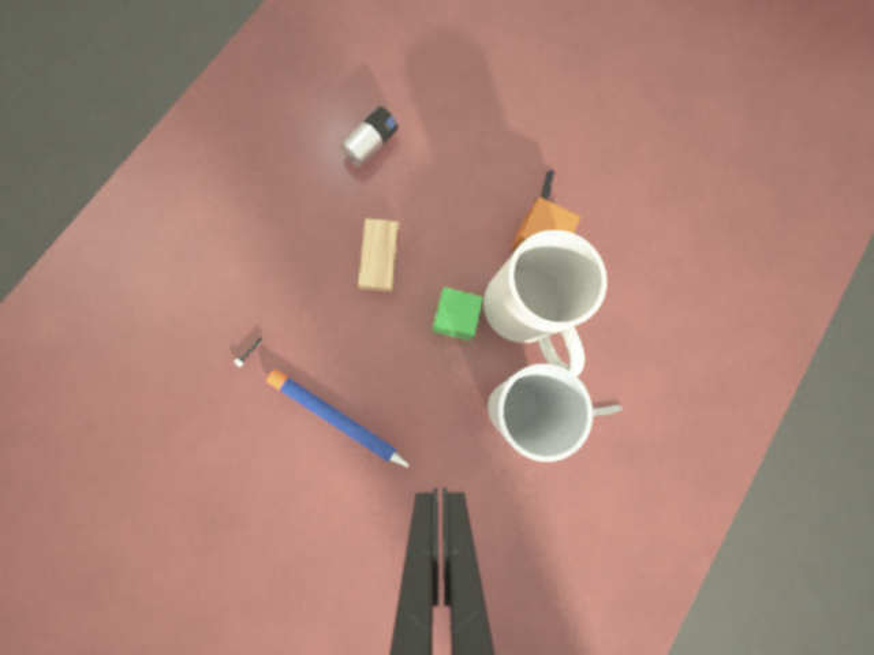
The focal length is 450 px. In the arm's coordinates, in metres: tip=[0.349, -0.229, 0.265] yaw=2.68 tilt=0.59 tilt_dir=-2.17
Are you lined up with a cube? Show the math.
Cube: pixel (458, 314)
Going straight down, the gripper lands at: (410, 428)
Gap right in the picture ≈ 0.037 m
Gap up in the picture ≈ 0.093 m
Picture right, in the arm's axes = (cos(yaw), sin(yaw)) = (cos(2.68), sin(2.68)) = (-0.895, 0.445)
Picture up, in the arm's axes = (-sin(yaw), cos(yaw)) = (-0.445, -0.895)
Move = gap right · picture right + gap up · picture up = 0.037 · (-0.895, 0.445) + 0.093 · (-0.445, -0.895) = (-0.074, -0.067) m
New position = tip + move = (0.349, -0.229) + (-0.074, -0.067) = (0.275, -0.296) m
Distance to move = √((-0.074)² + (-0.067)²) = 0.100 m
Lined up (within 0.02 m)? 0.100 ≥ 0.02, so no
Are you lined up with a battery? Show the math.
Battery: pixel (369, 137)
Going straight down, the gripper lands at: (410, 428)
Gap right in the picture ≈ -0.037 m
Gap up in the picture ≈ 0.251 m
Picture right, in the arm's axes = (cos(yaw), sin(yaw)) = (cos(2.68), sin(2.68)) = (-0.895, 0.445)
Picture up, in the arm's axes = (-sin(yaw), cos(yaw)) = (-0.445, -0.895)
Move = gap right · picture right + gap up · picture up = -0.037 · (-0.895, 0.445) + 0.251 · (-0.445, -0.895) = (-0.079, -0.241) m
New position = tip + move = (0.349, -0.229) + (-0.079, -0.241) = (0.270, -0.470) m
Distance to move = √((-0.079)² + (-0.241)²) = 0.254 m
Lined up (within 0.02 m)? 0.254 ≥ 0.02, so no
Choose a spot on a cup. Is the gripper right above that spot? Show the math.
Cup: pixel (542, 412)
Going straight down, the gripper lands at: (410, 428)
Gap right in the picture ≈ 0.110 m
Gap up in the picture ≈ 0.012 m
Picture right, in the arm's axes = (cos(yaw), sin(yaw)) = (cos(2.68), sin(2.68)) = (-0.895, 0.445)
Picture up, in the arm's axes = (-sin(yaw), cos(yaw)) = (-0.445, -0.895)
Move = gap right · picture right + gap up · picture up = 0.110 · (-0.895, 0.445) + 0.012 · (-0.445, -0.895) = (-0.104, 0.038) m
New position = tip + move = (0.349, -0.229) + (-0.104, 0.038) = (0.245, -0.191) m
Distance to move = √((-0.104)² + 0.038²) = 0.111 m
Lined up (within 0.02 m)? 0.111 ≥ 0.02, so no
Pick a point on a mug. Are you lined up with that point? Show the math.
Mug: pixel (549, 292)
Going straight down, the gripper lands at: (410, 428)
Gap right in the picture ≈ 0.125 m
Gap up in the picture ≈ 0.118 m
Picture right, in the arm's axes = (cos(yaw), sin(yaw)) = (cos(2.68), sin(2.68)) = (-0.895, 0.445)
Picture up, in the arm's axes = (-sin(yaw), cos(yaw)) = (-0.445, -0.895)
Move = gap right · picture right + gap up · picture up = 0.125 · (-0.895, 0.445) + 0.118 · (-0.445, -0.895) = (-0.164, -0.050) m
New position = tip + move = (0.349, -0.229) + (-0.164, -0.050) = (0.185, -0.279) m
Distance to move = √((-0.164)² + (-0.050)²) = 0.171 m
Lined up (within 0.02 m)? 0.171 ≥ 0.02, so no
